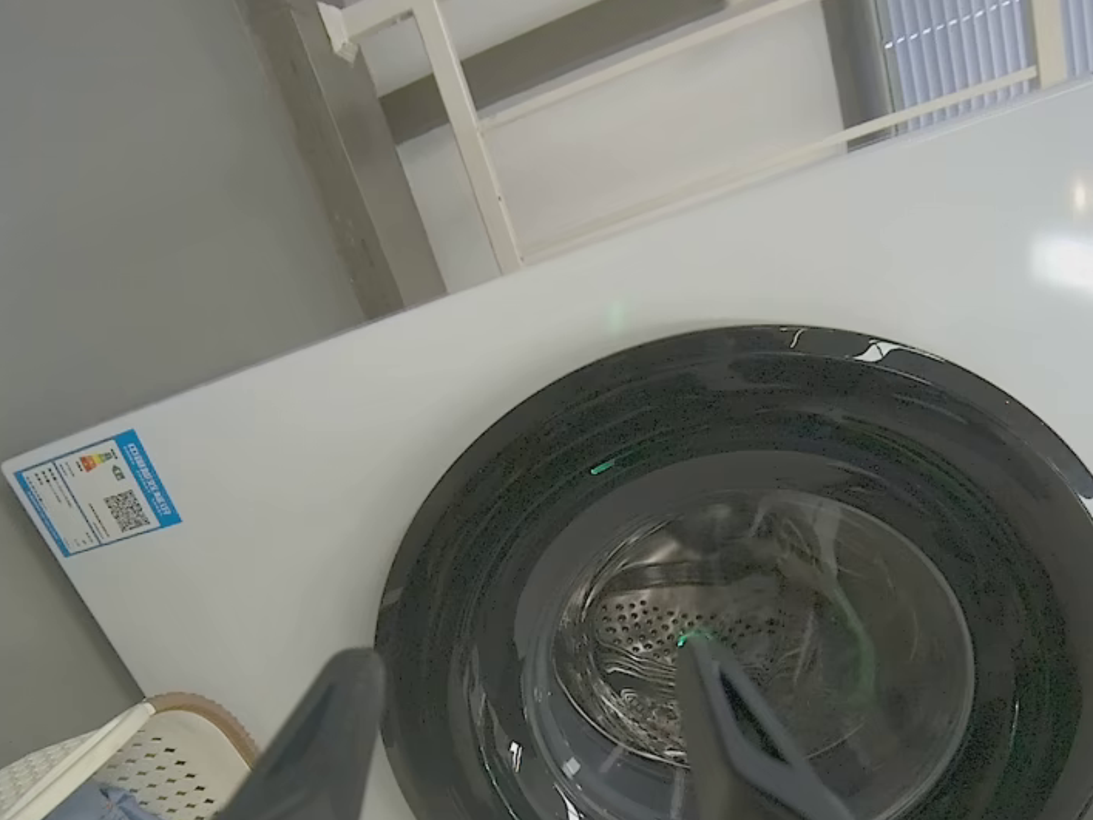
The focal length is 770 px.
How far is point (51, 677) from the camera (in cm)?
52.2
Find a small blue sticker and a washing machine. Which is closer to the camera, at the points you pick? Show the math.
Small blue sticker: pixel (94, 493), depth ≈ 49.7 cm
Washing machine: pixel (891, 423), depth ≈ 38.2 cm
Depths: 38.2 < 49.7
Closer to the camera: washing machine
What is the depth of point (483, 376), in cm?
42.9
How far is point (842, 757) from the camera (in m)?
0.528
